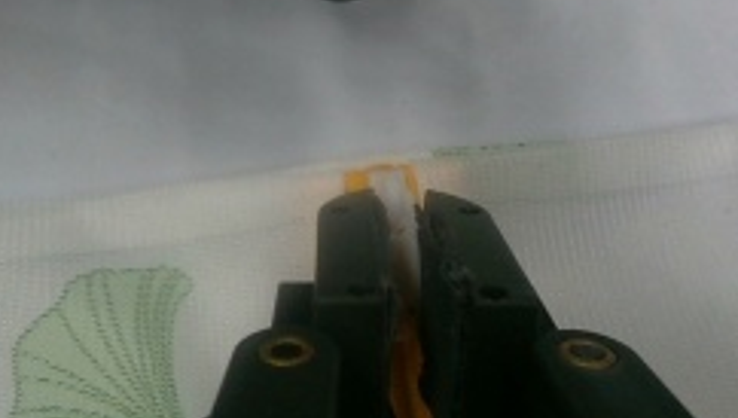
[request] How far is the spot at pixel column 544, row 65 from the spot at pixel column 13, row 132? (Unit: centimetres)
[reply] 10.7 centimetres
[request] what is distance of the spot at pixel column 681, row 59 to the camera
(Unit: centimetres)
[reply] Estimated at 14.1 centimetres.
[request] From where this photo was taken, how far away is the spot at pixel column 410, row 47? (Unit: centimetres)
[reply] I'd estimate 13.9 centimetres.
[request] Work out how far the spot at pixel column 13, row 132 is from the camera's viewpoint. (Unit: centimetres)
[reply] 12.4 centimetres or so.
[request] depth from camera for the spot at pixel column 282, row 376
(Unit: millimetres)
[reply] It's roughly 65 millimetres from the lens.
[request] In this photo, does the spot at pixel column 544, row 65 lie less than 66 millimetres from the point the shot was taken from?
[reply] No
